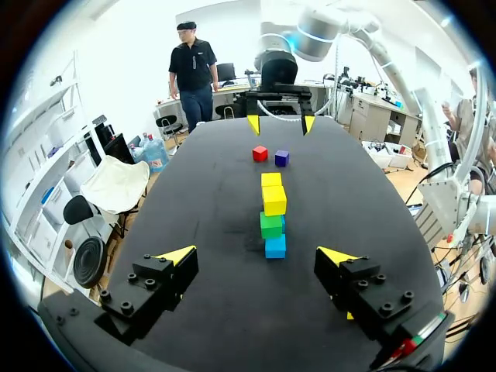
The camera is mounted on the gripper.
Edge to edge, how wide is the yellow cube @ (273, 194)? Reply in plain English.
Around 1.2 inches, I'd say.
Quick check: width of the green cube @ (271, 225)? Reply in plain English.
Around 1.2 inches, I'd say.
